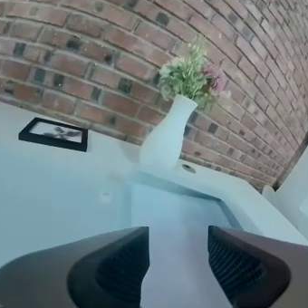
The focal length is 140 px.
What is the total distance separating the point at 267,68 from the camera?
17.57 inches

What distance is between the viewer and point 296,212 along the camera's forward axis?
2.223 ft

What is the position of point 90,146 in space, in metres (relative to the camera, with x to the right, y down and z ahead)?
(-0.168, -0.021, 0.355)

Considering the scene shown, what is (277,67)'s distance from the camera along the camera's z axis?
0.45 meters

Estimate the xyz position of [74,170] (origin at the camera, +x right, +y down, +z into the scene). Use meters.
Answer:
(-0.153, 0.029, 0.254)

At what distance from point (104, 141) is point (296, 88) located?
1074 millimetres

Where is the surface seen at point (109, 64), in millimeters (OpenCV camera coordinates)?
(-142, -268, 375)

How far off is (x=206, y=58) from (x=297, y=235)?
2.594ft

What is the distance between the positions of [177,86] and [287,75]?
0.74 metres

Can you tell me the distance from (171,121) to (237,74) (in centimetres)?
40.3

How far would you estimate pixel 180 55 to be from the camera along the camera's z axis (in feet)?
1.29

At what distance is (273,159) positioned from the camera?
76.8 cm

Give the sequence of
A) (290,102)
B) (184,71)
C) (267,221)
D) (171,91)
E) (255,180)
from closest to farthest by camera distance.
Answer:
(184,71), (171,91), (267,221), (290,102), (255,180)

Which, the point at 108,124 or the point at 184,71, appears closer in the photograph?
the point at 184,71

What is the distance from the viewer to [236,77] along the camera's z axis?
1.486 ft

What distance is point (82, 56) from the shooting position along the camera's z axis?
350 mm

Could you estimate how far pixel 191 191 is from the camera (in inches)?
9.95

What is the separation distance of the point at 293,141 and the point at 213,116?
86.7 cm

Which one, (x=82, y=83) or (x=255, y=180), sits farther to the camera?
(x=255, y=180)

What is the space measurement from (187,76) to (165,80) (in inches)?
2.71

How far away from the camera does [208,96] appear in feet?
1.04

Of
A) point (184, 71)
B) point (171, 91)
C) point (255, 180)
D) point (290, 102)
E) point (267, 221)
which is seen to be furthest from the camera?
point (255, 180)

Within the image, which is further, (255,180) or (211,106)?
(255,180)
